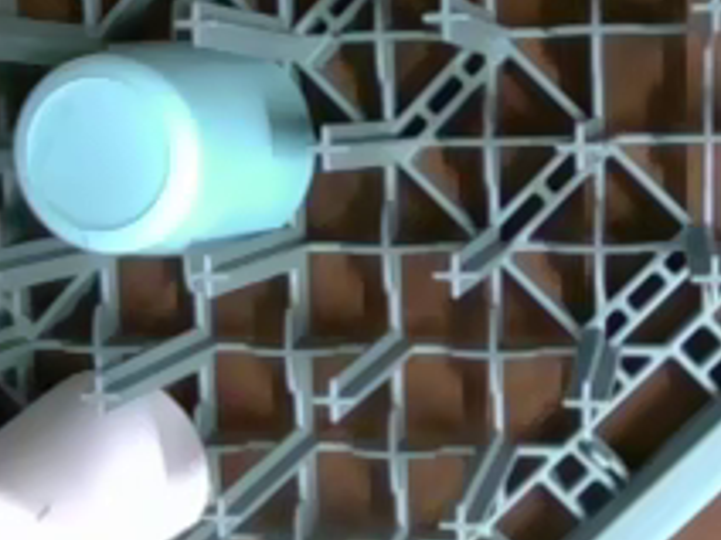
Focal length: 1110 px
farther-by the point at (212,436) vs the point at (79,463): 6 cm
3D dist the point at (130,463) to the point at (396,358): 10 cm
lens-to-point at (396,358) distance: 41 cm
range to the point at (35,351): 45 cm
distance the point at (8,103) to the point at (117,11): 6 cm
